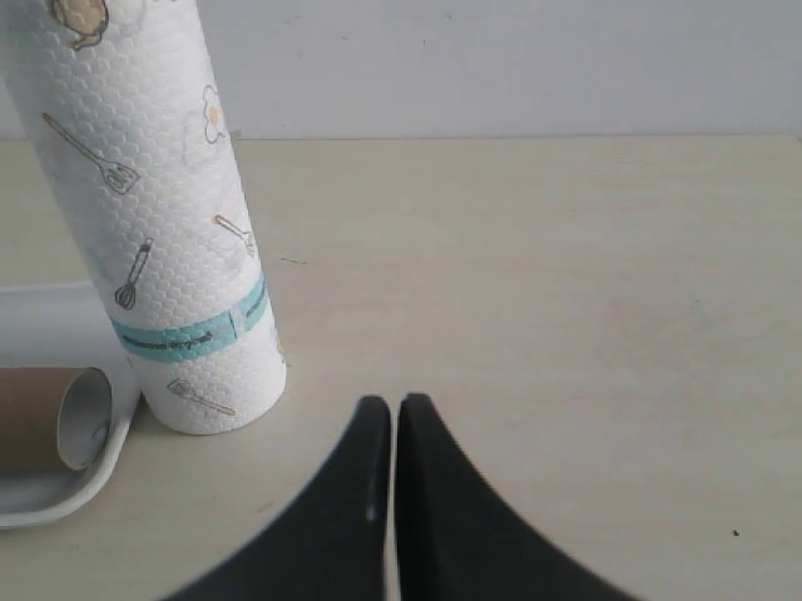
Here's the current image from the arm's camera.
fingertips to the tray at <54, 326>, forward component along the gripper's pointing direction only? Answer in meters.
That'd be 0.286 m.

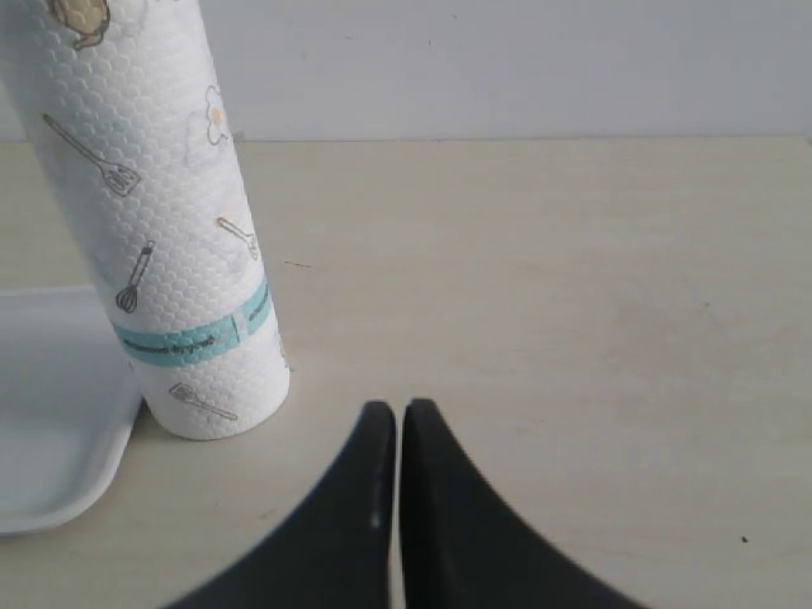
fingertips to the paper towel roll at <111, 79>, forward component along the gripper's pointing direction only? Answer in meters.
That'd be 0.140 m.

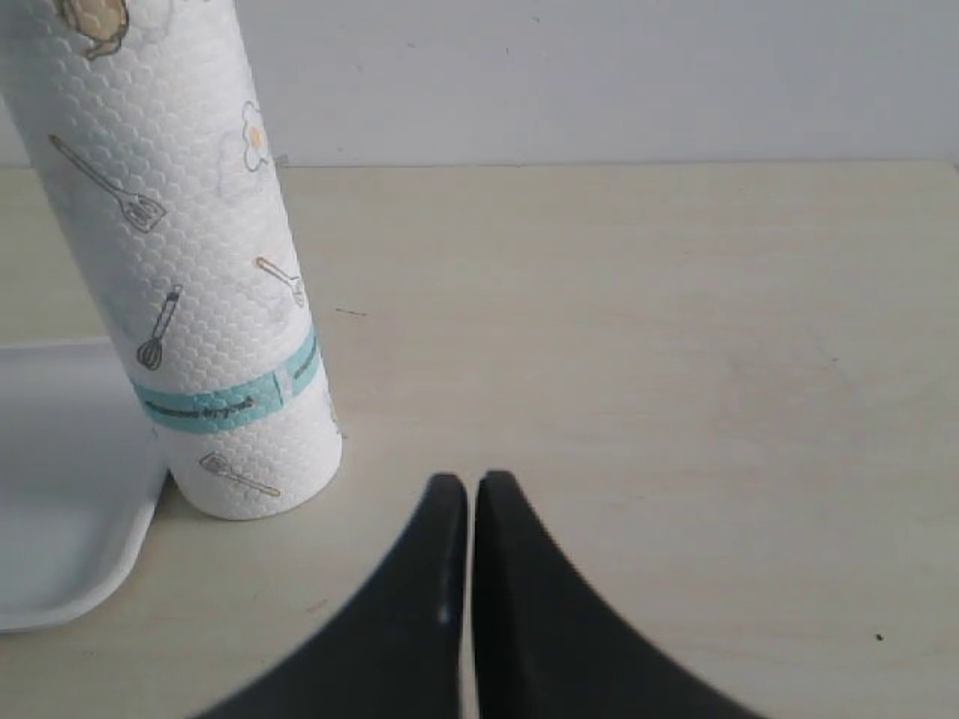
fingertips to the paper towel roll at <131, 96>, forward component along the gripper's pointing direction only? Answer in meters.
That'd be 0.140 m.

